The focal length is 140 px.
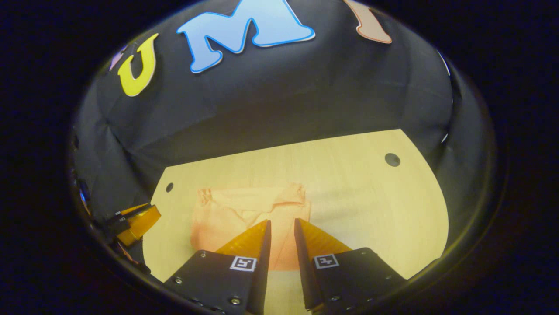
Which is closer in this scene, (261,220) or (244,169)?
(261,220)

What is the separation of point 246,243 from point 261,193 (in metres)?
0.269

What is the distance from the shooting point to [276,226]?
290 millimetres

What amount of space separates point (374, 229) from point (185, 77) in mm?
703

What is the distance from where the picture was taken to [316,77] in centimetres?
30.8

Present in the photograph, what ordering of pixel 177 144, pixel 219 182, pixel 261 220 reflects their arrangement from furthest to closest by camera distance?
1. pixel 177 144
2. pixel 219 182
3. pixel 261 220

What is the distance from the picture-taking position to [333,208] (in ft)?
0.955

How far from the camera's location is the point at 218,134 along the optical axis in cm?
46.7

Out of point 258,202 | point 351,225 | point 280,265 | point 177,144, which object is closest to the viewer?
point 280,265

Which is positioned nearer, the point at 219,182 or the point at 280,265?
the point at 280,265

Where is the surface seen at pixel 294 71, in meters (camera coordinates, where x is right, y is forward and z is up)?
(0.040, 0.300, 0.269)

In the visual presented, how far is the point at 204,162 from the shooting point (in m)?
0.539

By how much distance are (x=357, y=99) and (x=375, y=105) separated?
77 mm

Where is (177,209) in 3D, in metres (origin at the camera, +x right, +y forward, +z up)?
(-0.373, 0.383, -0.200)

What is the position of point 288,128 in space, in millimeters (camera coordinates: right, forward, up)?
(31, 445, 121)

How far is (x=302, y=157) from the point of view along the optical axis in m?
0.437

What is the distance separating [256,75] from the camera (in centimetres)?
31.0

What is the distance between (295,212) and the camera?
1.005 feet

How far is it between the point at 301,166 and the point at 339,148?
0.144m

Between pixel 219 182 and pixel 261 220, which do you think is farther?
pixel 219 182

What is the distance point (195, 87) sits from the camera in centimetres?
32.6

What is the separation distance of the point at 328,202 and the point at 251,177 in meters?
0.241

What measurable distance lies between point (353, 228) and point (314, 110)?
14.74 inches
